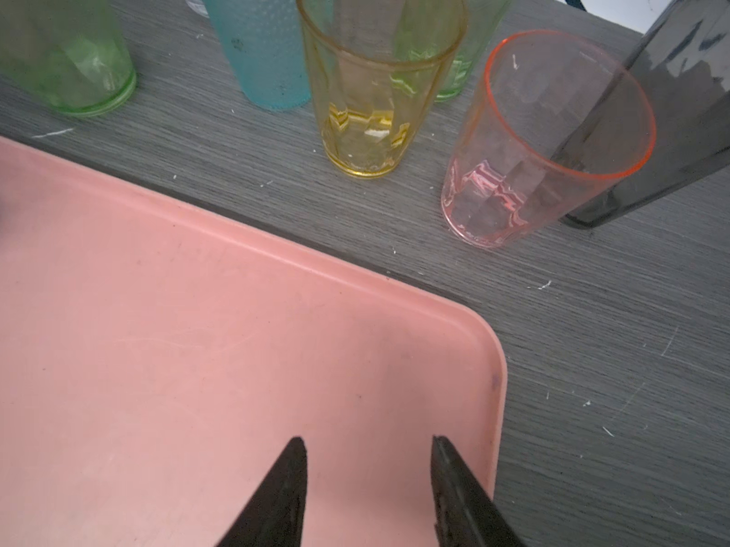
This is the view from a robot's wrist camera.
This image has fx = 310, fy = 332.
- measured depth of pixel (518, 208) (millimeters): 157
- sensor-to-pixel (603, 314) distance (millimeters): 204
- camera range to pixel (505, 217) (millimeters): 168
